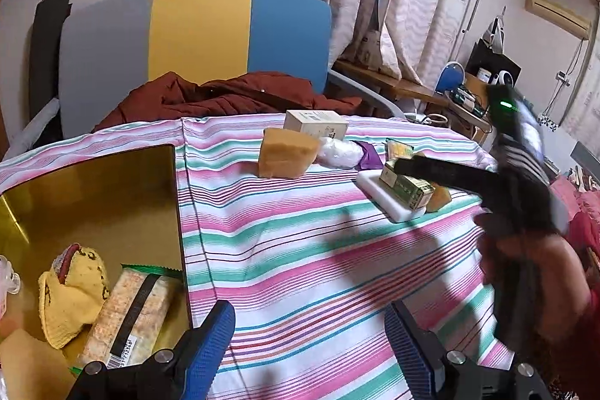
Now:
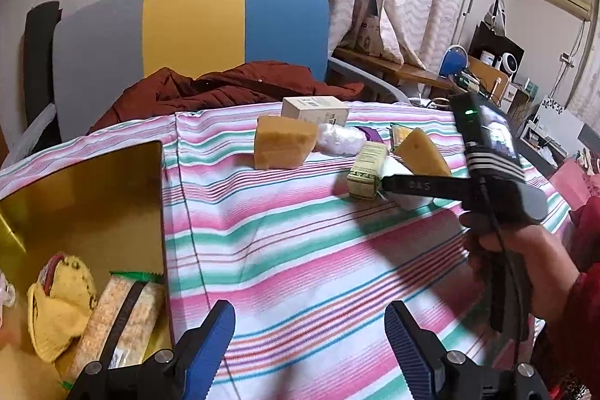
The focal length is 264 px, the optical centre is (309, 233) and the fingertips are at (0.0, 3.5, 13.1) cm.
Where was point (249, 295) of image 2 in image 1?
[253, 292]
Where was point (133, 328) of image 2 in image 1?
[146, 317]
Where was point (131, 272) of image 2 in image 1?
[143, 266]
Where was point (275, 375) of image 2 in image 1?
[276, 364]
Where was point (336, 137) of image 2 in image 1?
[335, 150]
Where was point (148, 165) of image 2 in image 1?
[159, 167]
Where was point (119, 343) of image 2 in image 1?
[133, 330]
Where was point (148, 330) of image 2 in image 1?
[160, 320]
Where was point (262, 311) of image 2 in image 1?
[265, 307]
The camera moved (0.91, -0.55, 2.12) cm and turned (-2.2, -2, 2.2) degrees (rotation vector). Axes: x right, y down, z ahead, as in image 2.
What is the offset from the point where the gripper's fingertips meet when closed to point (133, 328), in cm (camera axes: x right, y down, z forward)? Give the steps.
Match in image 1: (146, 317)
Lens distortion: too large to triangulate
Estimated depth ≈ 13.3 cm
Right of the camera ≈ -11.3 cm
Down from the camera ≈ 6.1 cm
Offset = (right, down, depth) − fingertips = (-11.3, 6.1, 13.3) − (0.0, 3.5, 13.1) = (-11.3, 2.6, 0.2) cm
Is that point where the fingertips would close? no
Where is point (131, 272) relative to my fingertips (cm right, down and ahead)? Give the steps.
Match in image 1: (143, 266)
Lens distortion: too large to triangulate
Estimated depth ≈ 16.3 cm
Right of the camera ≈ -13.2 cm
Down from the camera ≈ 3.0 cm
Offset = (right, down, depth) − fingertips = (-13.2, 3.0, 16.3) − (0.0, 3.5, 13.1) = (-13.2, -0.5, 3.2) cm
Is that point where the fingertips would close? no
